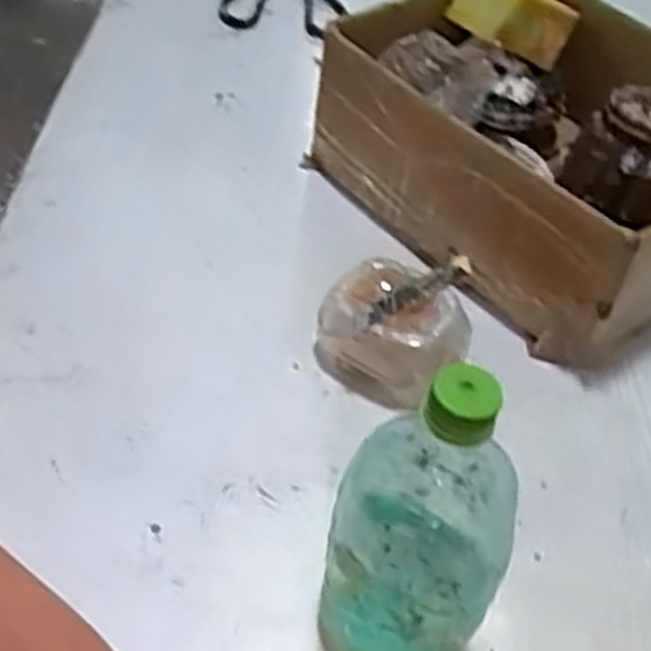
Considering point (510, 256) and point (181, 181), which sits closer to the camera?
point (510, 256)

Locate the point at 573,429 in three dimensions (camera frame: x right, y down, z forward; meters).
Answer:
(0.170, 0.072, 0.631)

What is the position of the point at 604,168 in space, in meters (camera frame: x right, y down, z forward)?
(0.191, -0.107, 0.634)

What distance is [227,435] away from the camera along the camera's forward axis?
1.985ft

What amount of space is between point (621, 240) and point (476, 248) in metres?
0.127

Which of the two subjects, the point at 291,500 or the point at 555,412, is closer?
the point at 291,500

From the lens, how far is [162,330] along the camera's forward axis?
674 millimetres

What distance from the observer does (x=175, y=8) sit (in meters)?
1.035

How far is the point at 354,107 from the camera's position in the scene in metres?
0.736

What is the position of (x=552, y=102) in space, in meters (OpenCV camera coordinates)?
(0.201, -0.197, 0.821)

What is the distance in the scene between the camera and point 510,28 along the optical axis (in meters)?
0.816

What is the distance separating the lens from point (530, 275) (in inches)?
26.09

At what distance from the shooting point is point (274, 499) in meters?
0.574

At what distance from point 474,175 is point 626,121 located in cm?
10.7

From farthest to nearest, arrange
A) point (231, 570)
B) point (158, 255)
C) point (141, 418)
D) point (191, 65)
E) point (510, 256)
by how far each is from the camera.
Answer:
point (191, 65) → point (158, 255) → point (510, 256) → point (141, 418) → point (231, 570)

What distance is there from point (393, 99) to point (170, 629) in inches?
16.27

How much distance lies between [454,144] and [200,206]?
249mm

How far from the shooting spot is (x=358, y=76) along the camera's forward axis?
0.727m

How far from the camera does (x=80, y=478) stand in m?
0.567

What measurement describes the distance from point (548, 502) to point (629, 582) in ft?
0.223

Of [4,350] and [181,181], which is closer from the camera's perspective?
[4,350]

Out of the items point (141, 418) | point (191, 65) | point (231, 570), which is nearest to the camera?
point (231, 570)

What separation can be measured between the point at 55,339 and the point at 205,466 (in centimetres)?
15.6
